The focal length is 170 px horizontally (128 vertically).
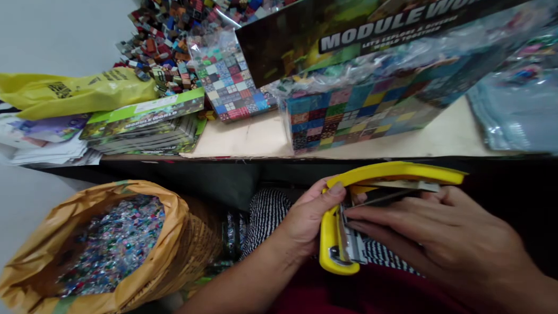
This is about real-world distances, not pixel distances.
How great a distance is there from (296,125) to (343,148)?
12.3 cm

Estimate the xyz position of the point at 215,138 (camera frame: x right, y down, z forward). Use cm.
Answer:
(-13.7, -5.4, 34.7)

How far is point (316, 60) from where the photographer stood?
0.529 ft

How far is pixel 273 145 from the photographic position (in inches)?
12.76

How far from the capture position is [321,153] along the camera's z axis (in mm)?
304

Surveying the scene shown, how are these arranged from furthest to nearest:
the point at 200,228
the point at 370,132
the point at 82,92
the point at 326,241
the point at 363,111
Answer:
1. the point at 200,228
2. the point at 82,92
3. the point at 370,132
4. the point at 363,111
5. the point at 326,241

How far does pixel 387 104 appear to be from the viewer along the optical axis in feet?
0.742

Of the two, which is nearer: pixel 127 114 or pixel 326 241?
pixel 326 241

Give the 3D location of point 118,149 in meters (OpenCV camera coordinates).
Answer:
(-0.397, -0.027, 0.352)

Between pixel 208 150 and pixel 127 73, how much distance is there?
397mm

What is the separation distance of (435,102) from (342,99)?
132mm

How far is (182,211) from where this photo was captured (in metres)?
0.386

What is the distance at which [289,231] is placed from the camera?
198mm

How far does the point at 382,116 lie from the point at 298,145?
112mm

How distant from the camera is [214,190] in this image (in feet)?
2.401

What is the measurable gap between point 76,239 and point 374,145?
33.76 inches

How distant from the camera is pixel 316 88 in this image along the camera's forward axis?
0.170m

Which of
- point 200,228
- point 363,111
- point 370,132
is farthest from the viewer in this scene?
point 200,228

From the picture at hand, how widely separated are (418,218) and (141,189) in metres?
0.534

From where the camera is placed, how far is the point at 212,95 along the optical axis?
330mm

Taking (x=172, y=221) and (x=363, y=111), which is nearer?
(x=363, y=111)

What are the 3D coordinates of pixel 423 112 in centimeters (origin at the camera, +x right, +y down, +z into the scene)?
(18.3, -7.6, 26.7)
